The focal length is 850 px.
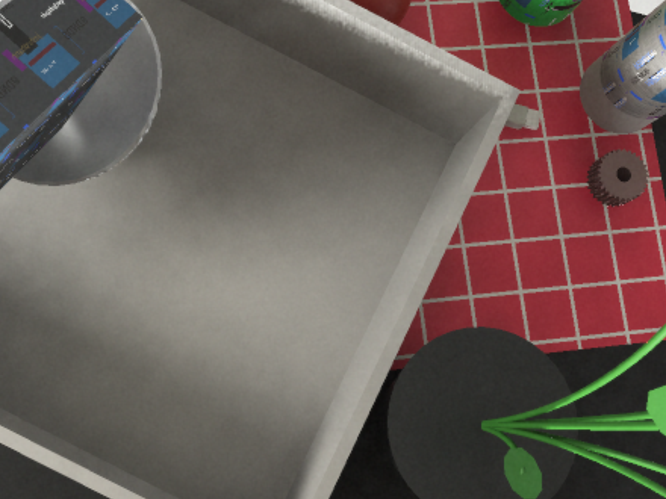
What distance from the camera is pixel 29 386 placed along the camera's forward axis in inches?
26.16

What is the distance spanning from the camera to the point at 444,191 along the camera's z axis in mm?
697

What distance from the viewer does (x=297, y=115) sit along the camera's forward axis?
74.8 cm

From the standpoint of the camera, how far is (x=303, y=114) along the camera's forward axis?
2.457 ft

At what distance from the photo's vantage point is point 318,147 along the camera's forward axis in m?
0.74

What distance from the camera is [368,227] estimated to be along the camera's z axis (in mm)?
739

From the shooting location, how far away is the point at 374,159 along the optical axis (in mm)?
752

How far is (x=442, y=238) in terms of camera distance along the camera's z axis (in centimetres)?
62.4

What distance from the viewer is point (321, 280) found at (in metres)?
0.72
